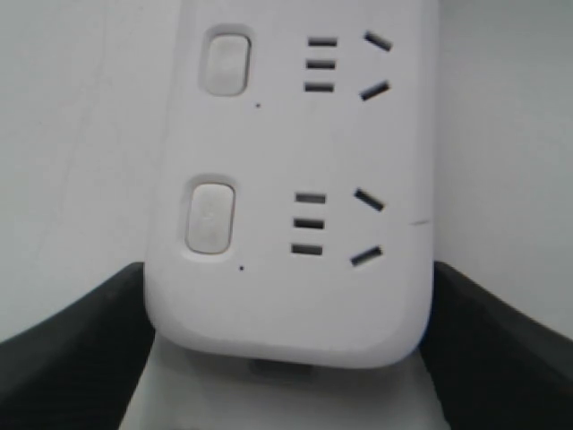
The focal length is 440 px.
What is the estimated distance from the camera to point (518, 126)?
137 mm

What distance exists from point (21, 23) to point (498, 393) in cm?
18.8

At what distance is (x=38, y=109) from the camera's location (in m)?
0.15

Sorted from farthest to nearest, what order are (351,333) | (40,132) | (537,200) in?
(40,132) → (537,200) → (351,333)

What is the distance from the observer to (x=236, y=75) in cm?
11.8

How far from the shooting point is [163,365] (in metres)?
0.13

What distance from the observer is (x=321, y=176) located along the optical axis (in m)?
0.11

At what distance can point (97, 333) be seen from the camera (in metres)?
0.09

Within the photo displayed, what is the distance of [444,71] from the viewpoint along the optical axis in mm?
143

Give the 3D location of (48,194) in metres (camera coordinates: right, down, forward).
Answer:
(-0.079, 0.000, 0.148)

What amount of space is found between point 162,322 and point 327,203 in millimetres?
48

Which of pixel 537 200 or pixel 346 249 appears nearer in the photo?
pixel 346 249

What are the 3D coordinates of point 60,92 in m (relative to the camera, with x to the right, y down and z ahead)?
(-0.078, -0.036, 0.156)

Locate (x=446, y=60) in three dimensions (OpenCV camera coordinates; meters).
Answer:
(0.052, -0.044, 0.144)

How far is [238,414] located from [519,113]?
0.406 ft

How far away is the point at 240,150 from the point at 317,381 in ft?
0.23

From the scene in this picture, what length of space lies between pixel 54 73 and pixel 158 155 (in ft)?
0.17

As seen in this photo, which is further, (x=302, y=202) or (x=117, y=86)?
(x=117, y=86)

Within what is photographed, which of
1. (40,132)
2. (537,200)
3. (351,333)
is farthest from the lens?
(40,132)

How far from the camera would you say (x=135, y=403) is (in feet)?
0.43

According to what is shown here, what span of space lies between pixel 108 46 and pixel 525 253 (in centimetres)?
15.2

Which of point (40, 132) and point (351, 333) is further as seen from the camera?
point (40, 132)

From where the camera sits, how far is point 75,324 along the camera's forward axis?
86 mm
